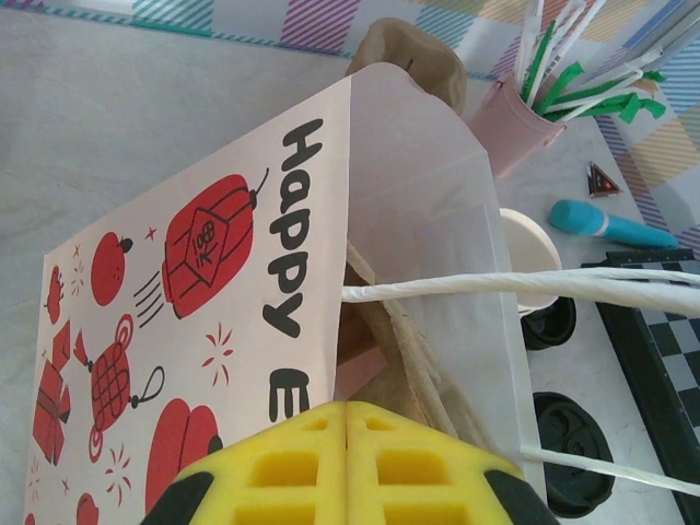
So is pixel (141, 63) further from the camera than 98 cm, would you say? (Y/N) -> N
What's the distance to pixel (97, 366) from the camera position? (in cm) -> About 18.8 cm from the camera.
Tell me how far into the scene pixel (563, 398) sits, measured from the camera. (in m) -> The camera is 0.336 m from pixel (563, 398).
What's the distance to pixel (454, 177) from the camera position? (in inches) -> I'd estimate 8.3 in.
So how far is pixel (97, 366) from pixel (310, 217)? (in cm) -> They're about 13.3 cm apart.
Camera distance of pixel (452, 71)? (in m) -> Around 0.418 m.
